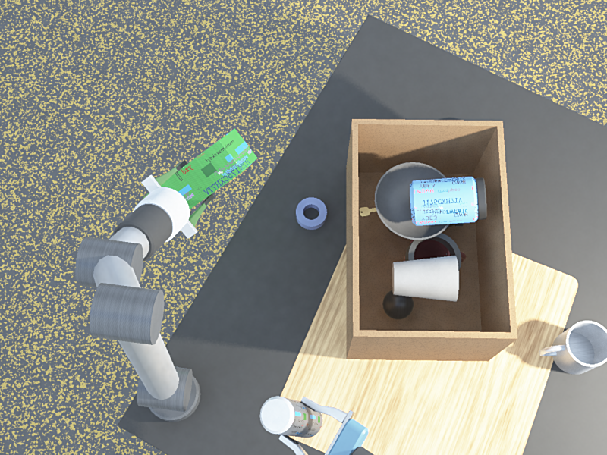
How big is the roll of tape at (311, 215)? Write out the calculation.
Physical size ≈ 6.4 cm
Edges: (311, 197), (311, 229)
Size in the image = 229 - 197 = 32 px
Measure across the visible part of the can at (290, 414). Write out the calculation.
Physical size ≈ 5.2 cm
Edges: (288, 435), (293, 399)
Size in the image = √((293 - 288)² + (435 - 399)²) = 36 px
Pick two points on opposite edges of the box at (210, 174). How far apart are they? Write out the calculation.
Physical size ≈ 6.6 cm
Edges: (197, 156), (220, 187)
Size in the image = √((220 - 197)² + (187 - 156)²) = 39 px
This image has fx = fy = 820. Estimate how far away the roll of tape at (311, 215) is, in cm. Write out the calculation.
Distance = focal length · physical size / size in the image = 820 · 6.4 / 32 = 164.0 cm
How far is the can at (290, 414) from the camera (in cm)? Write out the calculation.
Distance = focal length · physical size / size in the image = 820 · 5.2 / 36 = 118.4 cm
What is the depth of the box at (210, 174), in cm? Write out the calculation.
Distance = focal length · physical size / size in the image = 820 · 6.6 / 39 = 138.8 cm
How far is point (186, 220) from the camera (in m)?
1.342
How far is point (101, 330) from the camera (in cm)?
104.3
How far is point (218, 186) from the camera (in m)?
1.422
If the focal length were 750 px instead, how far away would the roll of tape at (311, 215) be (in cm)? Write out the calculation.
Distance = focal length · physical size / size in the image = 750 · 6.4 / 32 = 150.0 cm
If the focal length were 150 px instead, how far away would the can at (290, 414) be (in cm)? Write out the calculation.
Distance = focal length · physical size / size in the image = 150 · 5.2 / 36 = 21.7 cm
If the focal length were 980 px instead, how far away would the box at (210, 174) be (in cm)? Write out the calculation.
Distance = focal length · physical size / size in the image = 980 · 6.6 / 39 = 165.8 cm
